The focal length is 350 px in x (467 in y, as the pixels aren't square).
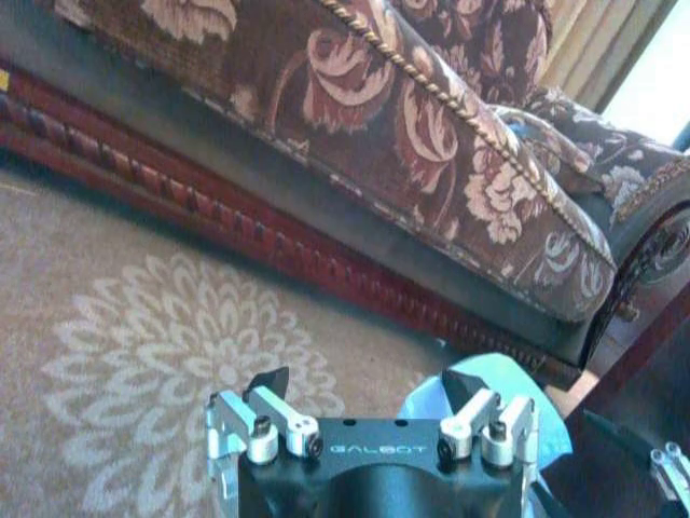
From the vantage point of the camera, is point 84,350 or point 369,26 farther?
point 369,26

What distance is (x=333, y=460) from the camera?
0.400ft

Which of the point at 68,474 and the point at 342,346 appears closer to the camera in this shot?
the point at 68,474

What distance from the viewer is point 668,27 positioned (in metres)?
2.15

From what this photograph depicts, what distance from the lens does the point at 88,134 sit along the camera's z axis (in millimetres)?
487

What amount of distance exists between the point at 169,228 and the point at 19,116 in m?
0.24

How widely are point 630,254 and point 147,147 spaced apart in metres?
1.22

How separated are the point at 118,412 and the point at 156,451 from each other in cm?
5.8

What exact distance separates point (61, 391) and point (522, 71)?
1.50 metres

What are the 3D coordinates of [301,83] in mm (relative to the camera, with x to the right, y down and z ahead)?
(-67, -185, 481)

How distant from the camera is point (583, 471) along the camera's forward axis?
0.54 metres

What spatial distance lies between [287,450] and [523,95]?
4.953 ft

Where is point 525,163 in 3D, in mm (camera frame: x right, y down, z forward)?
(351, -150, 701)

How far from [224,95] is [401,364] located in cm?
60.9

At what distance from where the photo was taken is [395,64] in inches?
20.69

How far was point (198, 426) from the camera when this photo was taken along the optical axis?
0.47 metres

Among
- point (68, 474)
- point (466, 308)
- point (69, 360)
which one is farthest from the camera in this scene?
point (466, 308)

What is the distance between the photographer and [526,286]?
792mm

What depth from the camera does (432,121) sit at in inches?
22.60

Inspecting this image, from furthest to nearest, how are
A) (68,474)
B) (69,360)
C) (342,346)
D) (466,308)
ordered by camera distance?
(466,308) > (342,346) > (69,360) > (68,474)

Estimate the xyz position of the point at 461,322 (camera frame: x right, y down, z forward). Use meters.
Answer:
(0.284, 0.112, 0.891)

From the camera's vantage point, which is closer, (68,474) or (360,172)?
(68,474)

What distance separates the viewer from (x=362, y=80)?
51.2 cm
